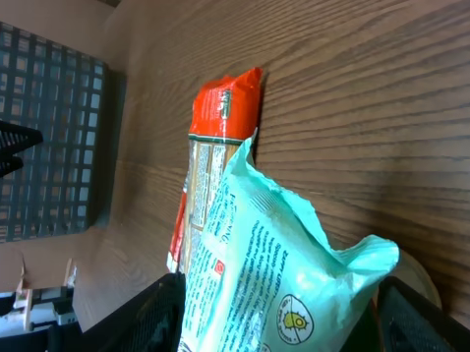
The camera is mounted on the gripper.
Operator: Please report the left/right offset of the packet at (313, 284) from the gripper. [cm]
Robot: 0.8 centimeters right
